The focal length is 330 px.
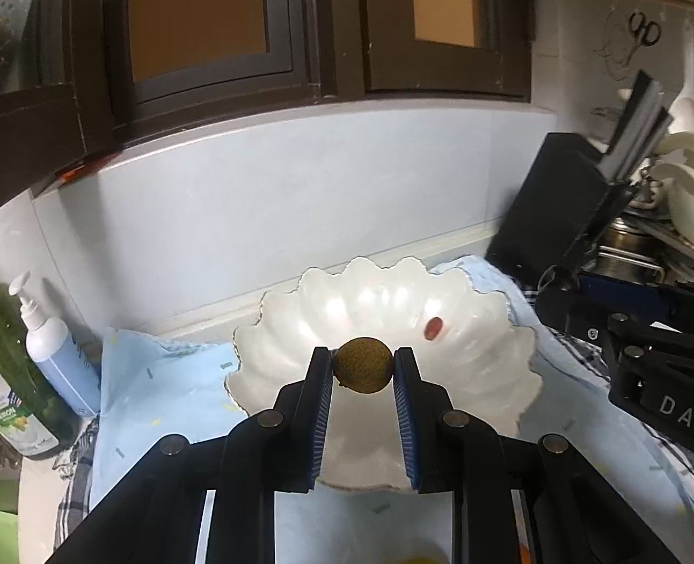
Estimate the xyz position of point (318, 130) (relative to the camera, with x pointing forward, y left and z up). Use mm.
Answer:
(316, 31, 157)

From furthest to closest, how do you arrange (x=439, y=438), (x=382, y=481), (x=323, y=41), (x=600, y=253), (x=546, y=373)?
(x=600, y=253) → (x=323, y=41) → (x=546, y=373) → (x=382, y=481) → (x=439, y=438)

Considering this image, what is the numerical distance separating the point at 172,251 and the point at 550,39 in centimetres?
67.3

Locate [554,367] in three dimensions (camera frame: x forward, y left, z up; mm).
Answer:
(305, -228, -97)

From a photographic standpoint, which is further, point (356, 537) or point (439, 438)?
point (356, 537)

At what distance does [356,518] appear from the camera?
0.210 metres

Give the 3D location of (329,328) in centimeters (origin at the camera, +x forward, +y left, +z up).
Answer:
(37.3, 2.0, -5.3)

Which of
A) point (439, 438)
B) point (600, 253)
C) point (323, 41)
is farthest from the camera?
point (600, 253)

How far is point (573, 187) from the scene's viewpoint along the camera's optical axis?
30.2cm

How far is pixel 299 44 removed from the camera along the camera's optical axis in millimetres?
373

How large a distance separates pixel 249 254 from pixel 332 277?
0.327 feet

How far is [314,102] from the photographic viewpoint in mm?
360

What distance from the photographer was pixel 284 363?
1.085 ft

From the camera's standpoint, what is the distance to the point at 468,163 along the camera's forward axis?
0.419 meters

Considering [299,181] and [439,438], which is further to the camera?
[299,181]

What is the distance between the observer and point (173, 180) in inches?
10.95

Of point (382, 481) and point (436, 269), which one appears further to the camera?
point (436, 269)

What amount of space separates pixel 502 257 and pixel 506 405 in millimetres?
277

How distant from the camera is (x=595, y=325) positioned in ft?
0.325

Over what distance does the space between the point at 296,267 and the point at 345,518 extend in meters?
0.277

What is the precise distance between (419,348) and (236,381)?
0.196 m

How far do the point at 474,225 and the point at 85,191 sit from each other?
51.8cm

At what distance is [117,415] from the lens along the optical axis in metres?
0.284
